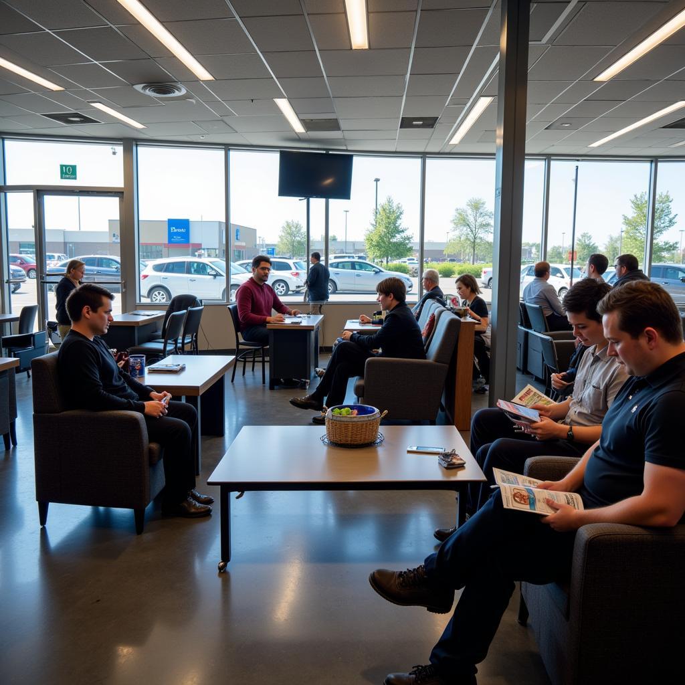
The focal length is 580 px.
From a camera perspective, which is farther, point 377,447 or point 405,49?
point 405,49

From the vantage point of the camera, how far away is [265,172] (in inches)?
352

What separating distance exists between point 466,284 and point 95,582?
16.0 ft

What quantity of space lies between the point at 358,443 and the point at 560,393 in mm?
1131

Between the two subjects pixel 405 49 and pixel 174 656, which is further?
pixel 405 49

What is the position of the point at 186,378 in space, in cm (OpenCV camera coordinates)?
(-97, 23, 356)

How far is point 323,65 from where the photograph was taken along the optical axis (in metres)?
5.31

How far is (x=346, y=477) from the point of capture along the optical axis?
2365 millimetres

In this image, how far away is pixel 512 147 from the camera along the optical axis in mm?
4059

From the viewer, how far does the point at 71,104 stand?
21.5ft

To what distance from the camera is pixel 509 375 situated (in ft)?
13.9

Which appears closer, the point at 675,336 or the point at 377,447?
the point at 675,336

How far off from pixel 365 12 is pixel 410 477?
3507mm

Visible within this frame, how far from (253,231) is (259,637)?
301 inches

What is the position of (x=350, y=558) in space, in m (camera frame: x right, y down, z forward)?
(0.04, 0.99, 2.63)

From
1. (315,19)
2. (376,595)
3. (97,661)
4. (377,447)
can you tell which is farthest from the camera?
(315,19)

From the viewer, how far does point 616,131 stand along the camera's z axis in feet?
25.3

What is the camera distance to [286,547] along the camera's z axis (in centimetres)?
274

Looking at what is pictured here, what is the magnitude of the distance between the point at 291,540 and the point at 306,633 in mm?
727

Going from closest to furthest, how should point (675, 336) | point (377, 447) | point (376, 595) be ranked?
point (675, 336), point (376, 595), point (377, 447)

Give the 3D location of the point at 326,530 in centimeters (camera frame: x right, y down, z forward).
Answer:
(-8, 96, 292)

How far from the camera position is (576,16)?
426cm

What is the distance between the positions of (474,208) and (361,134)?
2398 millimetres
